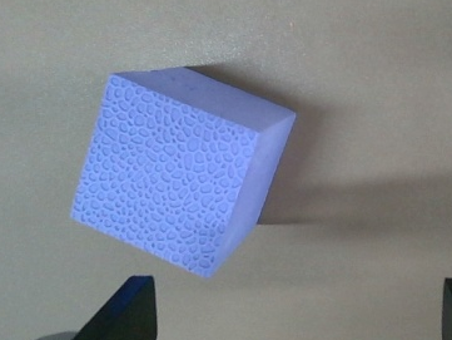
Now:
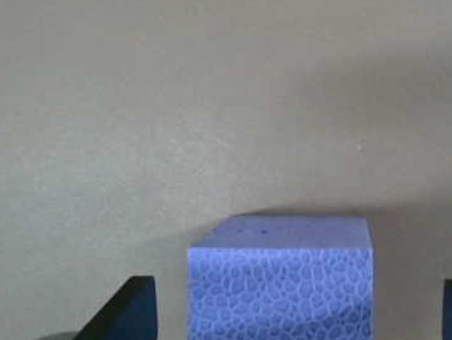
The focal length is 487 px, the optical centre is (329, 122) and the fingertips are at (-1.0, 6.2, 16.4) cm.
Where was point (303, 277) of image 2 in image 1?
[194, 134]
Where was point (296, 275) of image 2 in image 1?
[188, 130]
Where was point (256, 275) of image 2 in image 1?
[156, 117]
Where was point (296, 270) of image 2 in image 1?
[189, 126]
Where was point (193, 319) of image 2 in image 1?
[97, 133]
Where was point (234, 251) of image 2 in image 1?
[146, 91]
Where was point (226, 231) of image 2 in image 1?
[161, 75]
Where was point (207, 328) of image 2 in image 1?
[106, 144]
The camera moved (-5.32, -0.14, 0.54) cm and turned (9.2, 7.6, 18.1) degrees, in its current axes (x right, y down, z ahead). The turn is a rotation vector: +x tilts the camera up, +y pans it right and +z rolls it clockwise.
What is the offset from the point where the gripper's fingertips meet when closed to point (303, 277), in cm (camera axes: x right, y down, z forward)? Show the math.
In image 1: (194, 134)
Lens distortion: small
Corrected for the turn = (194, 134) rotated by (-9.2, -7.6, -18.1) degrees = (142, 270)
Parallax in x = 142 - 303 = -161 px
Pixels from centre = 142 - 329 = -187 px
Depth = (focal length · move right - pixels from centre · move ahead) / parallax = (487 · (-5.32) - (-187) · 0.54) / (-161) = (-2590.84 - (-100.98)) / (-161) = -2489.86 / (-161) = 15.5 cm
Right of the camera = (x - centre x) · depth / focal length = (303 - 329) · 15.5 / 487 = -0.8 cm
Down from the camera = (y - centre y) · depth / focal length = (277 - 122) · 15.5 / 487 = 4.9 cm
From the fingertips = (right, down, depth) - fingertips = (-0.8, 4.9, 15.5) - (-1.0, 6.2, 16.4) = (0.2, -1.3, -0.9) cm
Would the fingertips close on that exact spot? maybe
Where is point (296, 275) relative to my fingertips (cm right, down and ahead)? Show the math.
In image 1: (188, 130)
Lens distortion: small
Corrected for the turn = (188, 130) rotated by (-9.2, -7.6, -18.1) degrees = (135, 268)
Parallax in x = 135 - 296 = -161 px
Pixels from centre = 135 - 329 = -194 px
Depth = (focal length · move right - pixels from centre · move ahead) / parallax = (487 · (-5.32) - (-194) · 0.54) / (-161) = (-2590.84 - (-104.76)) / (-161) = -2486.08 / (-161) = 15.4 cm
Right of the camera = (x - centre x) · depth / focal length = (296 - 329) · 15.4 / 487 = -1.0 cm
Down from the camera = (y - centre y) · depth / focal length = (275 - 122) · 15.4 / 487 = 4.8 cm
From the fingertips = (right, down, depth) - fingertips = (-1.0, 4.8, 15.4) - (-1.0, 6.2, 16.4) = (0.0, -1.4, -1.0) cm
Would the fingertips close on that exact spot? maybe
